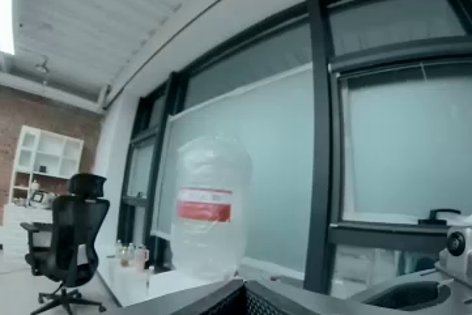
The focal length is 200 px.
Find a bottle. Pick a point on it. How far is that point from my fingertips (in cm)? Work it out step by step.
Where the fingertips would meet: at (252, 273), depth ≈ 11.0 cm
Bottle: at (204, 224), depth ≈ 59.1 cm
Forward = object depth - fingertip depth = 59.1 - 11.0 = 48.1 cm
Right of the fingertips ≈ -11.4 cm
Down from the fingertips ≈ 7.2 cm
Distance = √(forward² + right² + down²) = √(48.1² + (-11.4)² + 7.2²) = 50.0 cm
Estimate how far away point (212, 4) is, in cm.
124.4
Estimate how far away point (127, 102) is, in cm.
262.7
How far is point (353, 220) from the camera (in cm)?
79.3
